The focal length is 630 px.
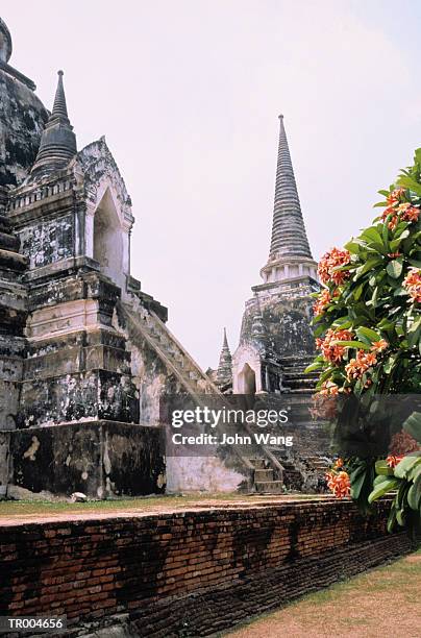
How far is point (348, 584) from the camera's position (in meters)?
6.46

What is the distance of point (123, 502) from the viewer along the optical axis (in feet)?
25.4

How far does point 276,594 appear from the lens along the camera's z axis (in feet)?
18.2

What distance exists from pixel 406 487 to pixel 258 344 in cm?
1772

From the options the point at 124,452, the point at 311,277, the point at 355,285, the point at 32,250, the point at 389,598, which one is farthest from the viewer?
the point at 311,277

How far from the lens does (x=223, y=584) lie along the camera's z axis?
16.3ft

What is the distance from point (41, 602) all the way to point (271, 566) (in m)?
2.80

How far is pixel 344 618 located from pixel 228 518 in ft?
3.89

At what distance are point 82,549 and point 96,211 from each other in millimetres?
9849

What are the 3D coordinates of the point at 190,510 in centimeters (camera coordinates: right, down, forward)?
(-16, 147, 485)

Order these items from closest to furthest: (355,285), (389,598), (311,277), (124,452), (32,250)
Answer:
(355,285), (389,598), (124,452), (32,250), (311,277)

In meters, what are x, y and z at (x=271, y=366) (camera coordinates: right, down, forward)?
(1.94, 1.51, 20.17)

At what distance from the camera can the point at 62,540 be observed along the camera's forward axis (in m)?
3.59

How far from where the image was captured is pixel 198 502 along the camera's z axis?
21.1 feet

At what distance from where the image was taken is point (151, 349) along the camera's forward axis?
1099cm

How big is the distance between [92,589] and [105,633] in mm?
253

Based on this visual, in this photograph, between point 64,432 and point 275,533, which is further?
point 64,432

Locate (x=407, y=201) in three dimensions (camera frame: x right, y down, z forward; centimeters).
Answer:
(100, -59, 320)

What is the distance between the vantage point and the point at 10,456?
32.2ft

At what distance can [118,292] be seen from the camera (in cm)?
1100

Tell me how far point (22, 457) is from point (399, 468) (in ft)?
26.4

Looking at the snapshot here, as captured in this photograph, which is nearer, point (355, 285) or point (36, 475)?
point (355, 285)

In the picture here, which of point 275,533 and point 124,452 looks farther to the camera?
point 124,452
